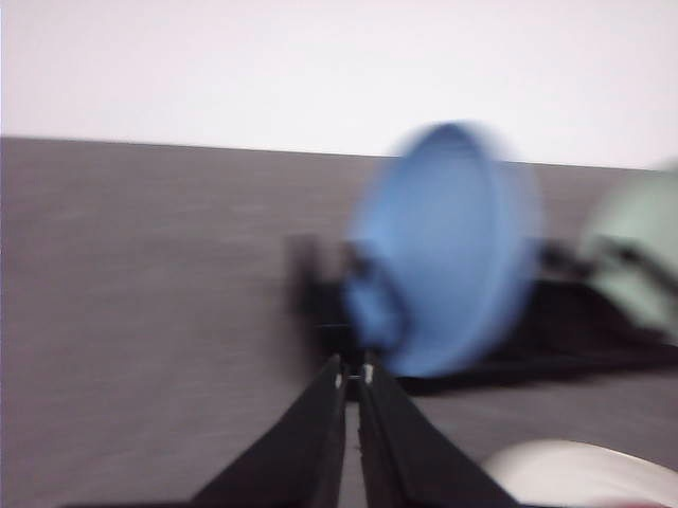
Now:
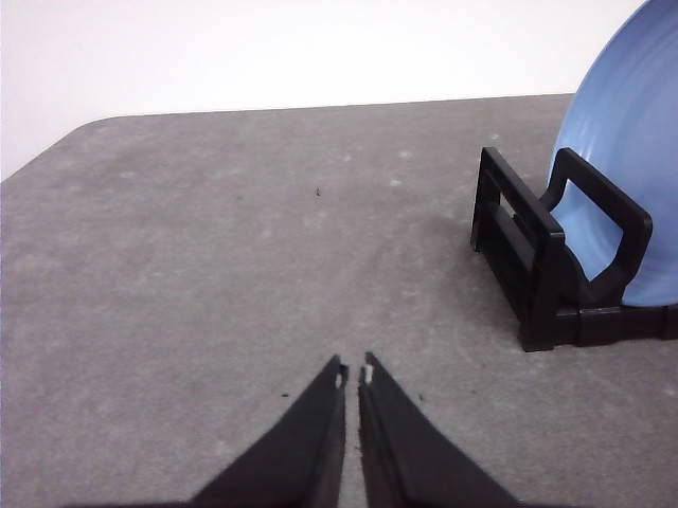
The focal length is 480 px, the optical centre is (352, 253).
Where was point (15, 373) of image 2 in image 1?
out of view
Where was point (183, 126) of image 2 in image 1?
[24, 154]
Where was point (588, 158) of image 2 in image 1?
[380, 244]
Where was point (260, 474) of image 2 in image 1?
on the gripper
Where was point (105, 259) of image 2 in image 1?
out of view
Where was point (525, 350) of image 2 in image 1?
hidden
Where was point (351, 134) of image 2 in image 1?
[201, 181]
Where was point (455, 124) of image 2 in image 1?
[299, 179]
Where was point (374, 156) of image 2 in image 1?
[219, 208]
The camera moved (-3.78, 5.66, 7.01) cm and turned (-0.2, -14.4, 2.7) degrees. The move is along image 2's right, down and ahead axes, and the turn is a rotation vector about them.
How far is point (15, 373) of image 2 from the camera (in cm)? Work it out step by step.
Same point in image 1: out of view, so can't triangulate
Depth ≈ 28.7 cm
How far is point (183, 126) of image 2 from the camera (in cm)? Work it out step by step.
Same point in image 1: (24, 154)
Lens distortion: small
Corrected for the turn = (24, 154) rotated by (0.2, 14.4, -2.7) degrees = (174, 176)
Shift in y = 176 - 126 = 50 px
Pixels from centre = 176 - 253 = -77 px
Depth = (focal length × move down - pixels from centre × move ahead) / shift = (480 × 5.66 - (-77) × 7.01) / 50 = (2716.8 - (-539.77)) / 50 = 3256.57 / 50 = 65.1 cm
